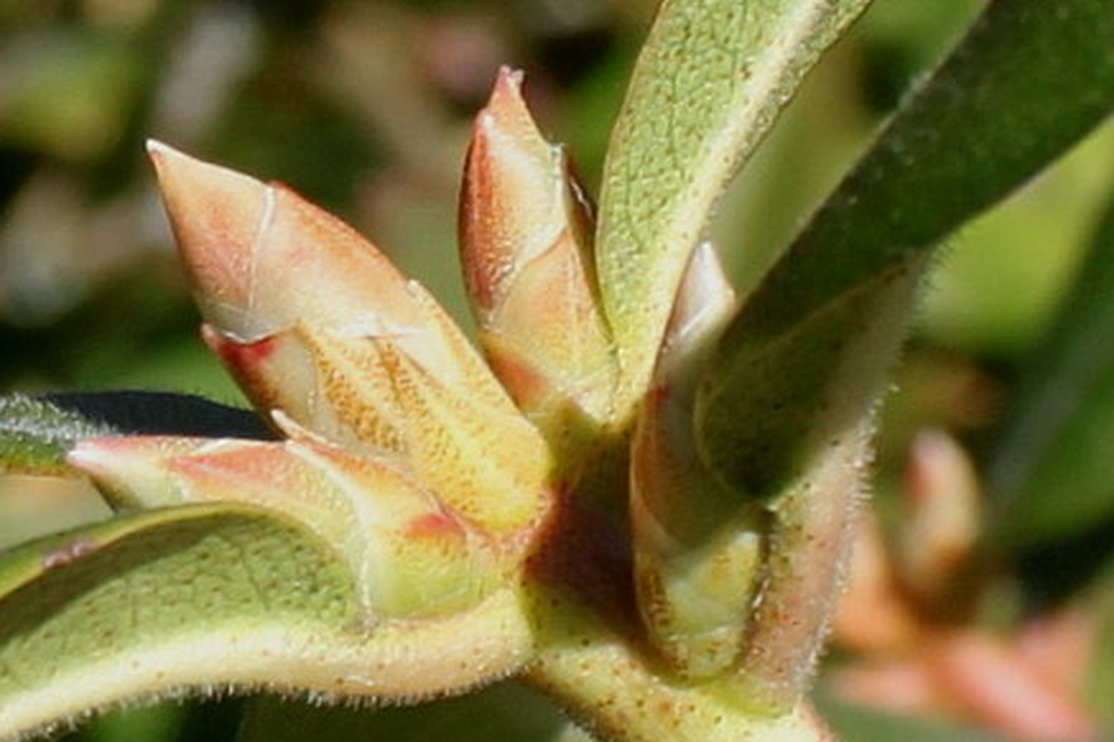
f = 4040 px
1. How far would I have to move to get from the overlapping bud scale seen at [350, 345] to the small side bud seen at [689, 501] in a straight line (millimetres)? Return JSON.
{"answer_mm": 8}
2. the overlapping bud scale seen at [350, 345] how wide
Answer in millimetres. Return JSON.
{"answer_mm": 4}
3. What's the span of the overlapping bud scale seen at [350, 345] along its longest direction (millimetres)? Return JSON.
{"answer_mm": 12}
